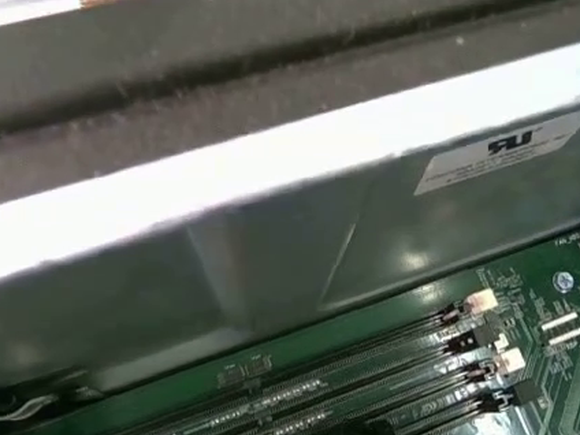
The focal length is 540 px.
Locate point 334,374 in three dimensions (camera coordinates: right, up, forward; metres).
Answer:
(0.015, -0.052, 0.177)

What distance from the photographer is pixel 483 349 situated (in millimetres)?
173

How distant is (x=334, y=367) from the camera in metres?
0.18

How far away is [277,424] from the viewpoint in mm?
171

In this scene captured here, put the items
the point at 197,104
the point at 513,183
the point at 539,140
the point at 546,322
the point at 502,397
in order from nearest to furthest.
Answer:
the point at 197,104
the point at 539,140
the point at 513,183
the point at 502,397
the point at 546,322

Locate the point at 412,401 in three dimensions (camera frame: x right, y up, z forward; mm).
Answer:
(40, -61, 174)

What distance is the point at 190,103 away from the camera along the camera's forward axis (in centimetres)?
4.1

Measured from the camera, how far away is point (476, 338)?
0.552ft

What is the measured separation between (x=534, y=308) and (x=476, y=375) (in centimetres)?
3.6

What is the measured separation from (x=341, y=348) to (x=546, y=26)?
0.15m

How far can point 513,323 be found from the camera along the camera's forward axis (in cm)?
18.5

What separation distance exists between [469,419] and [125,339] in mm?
112

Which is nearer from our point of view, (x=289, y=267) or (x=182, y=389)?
(x=289, y=267)

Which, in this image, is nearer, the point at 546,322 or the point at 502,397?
the point at 502,397

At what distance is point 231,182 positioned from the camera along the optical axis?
0.04m

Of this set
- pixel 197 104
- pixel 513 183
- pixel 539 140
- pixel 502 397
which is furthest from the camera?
pixel 502 397

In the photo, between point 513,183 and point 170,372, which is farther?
point 170,372

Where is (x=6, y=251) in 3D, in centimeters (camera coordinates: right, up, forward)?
(-1.9, -0.2, 3.8)

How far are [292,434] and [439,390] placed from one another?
0.165 ft

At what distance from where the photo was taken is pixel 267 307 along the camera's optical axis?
14.6 centimetres

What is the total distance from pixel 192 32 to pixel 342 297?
0.460ft

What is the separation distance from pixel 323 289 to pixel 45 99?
0.12 m

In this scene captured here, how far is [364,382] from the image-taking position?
0.577ft
